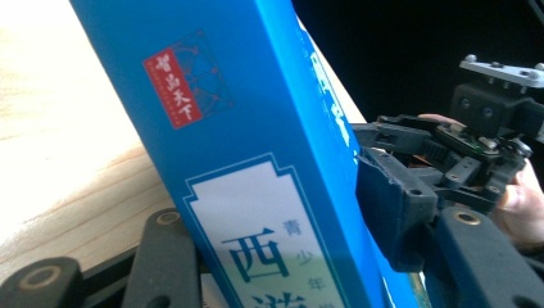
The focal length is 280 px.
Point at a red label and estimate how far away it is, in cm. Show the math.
Location: (163, 67)
Endpoints: (156, 55), (188, 123)
Size in pixels = √((188 - 156)² + (123 - 55)²) = 75 px
Actual size ≈ 1.4 cm
Distance = focal length · actual size / size in pixels = 280 · 1.4 / 75 = 5.2 cm
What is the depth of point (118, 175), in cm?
12.3
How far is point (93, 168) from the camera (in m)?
0.116
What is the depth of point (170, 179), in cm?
6.3
